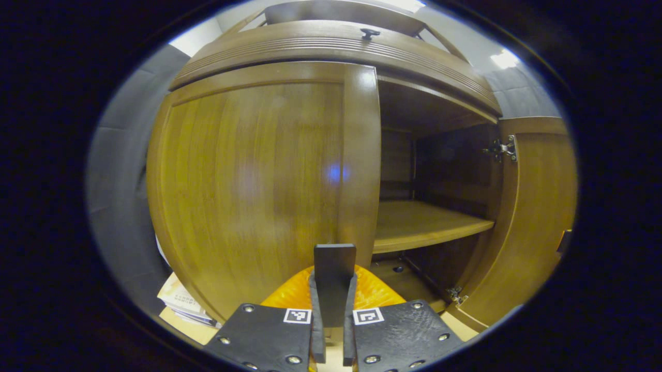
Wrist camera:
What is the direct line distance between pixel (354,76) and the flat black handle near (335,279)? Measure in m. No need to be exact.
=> 0.23 m
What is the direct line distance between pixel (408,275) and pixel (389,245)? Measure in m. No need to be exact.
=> 0.45 m
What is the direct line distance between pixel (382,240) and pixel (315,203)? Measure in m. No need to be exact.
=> 0.10 m
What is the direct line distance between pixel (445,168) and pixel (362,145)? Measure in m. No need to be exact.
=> 0.35 m
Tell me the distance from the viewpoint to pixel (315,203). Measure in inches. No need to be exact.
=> Around 6 in.
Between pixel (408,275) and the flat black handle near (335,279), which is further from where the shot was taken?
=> Pixel (408,275) is further.
